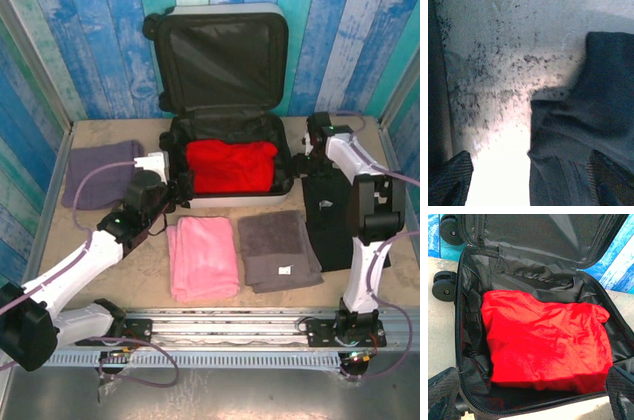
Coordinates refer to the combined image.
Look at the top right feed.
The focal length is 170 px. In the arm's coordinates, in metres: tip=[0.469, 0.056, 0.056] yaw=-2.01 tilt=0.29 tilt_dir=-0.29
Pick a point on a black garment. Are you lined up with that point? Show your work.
Black garment: at (604, 107)
Going straight down, the gripper lands at: (532, 129)
Error right in the image ≈ 0.052 m
Error up in the image ≈ 0.022 m
Image right, in the arm's axes = (cos(yaw), sin(yaw)) = (cos(-2.01), sin(-2.01)) = (-0.425, -0.905)
Image up, in the arm's axes = (-sin(yaw), cos(yaw)) = (0.905, -0.425)
Move = error right * image right + error up * image up = 0.052 * (-0.425, -0.905) + 0.022 * (0.905, -0.425) = (-0.002, -0.056) m
New position = tip + move = (0.469, 0.056) + (-0.002, -0.056) = (0.467, 0.000) m
Distance to move = sqrt((-0.002)^2 + (-0.056)^2) = 0.056 m
Lined up (within 0.02 m)? 0.056 >= 0.02, so no
